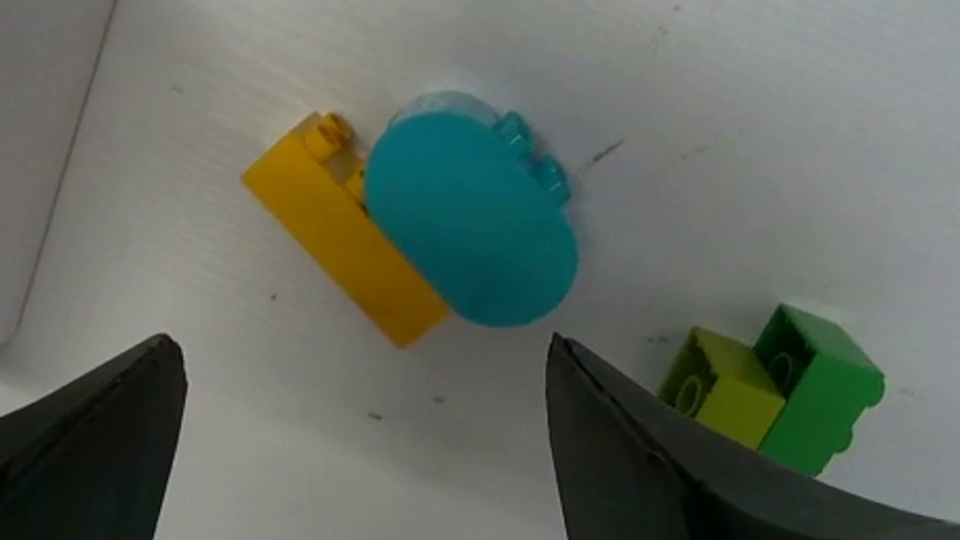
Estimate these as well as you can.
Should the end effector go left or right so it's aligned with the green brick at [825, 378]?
Right.
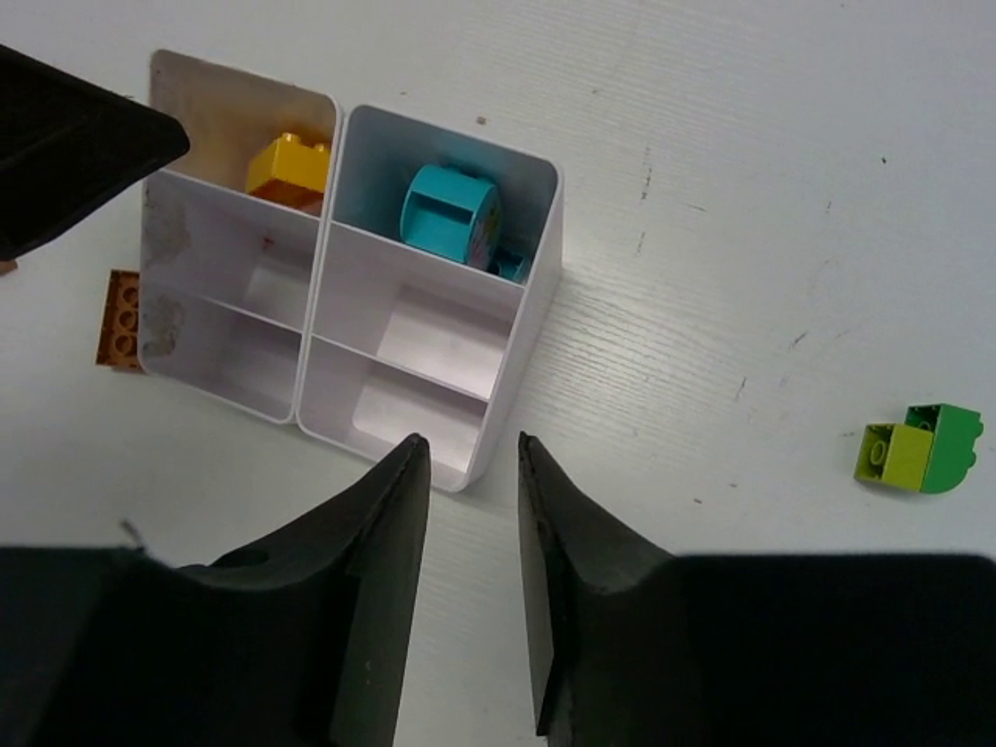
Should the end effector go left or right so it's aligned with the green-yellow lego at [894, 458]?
Right.
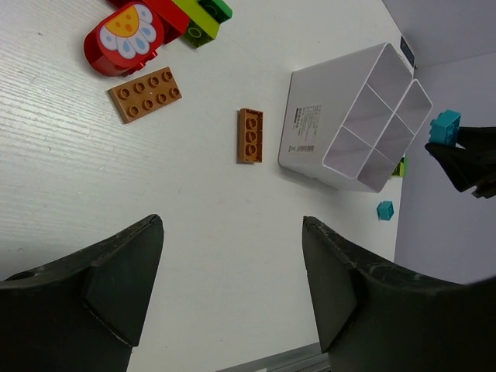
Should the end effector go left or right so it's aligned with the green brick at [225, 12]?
Left.
